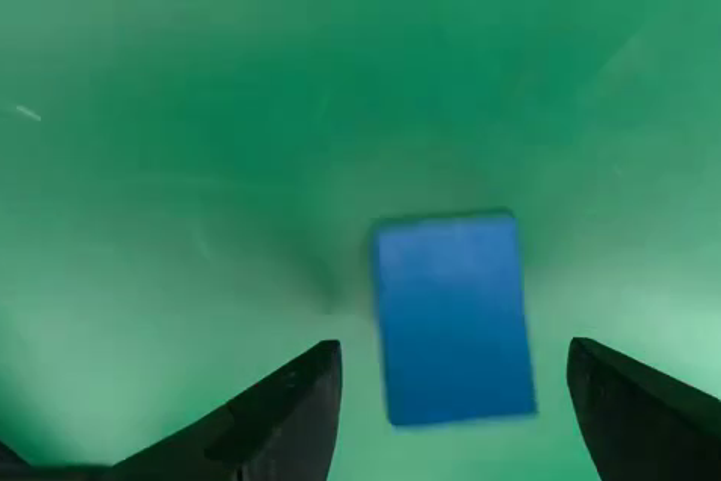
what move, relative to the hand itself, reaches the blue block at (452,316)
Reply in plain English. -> Roughly 0.1 cm to the left, 1.6 cm up and 1.0 cm back.
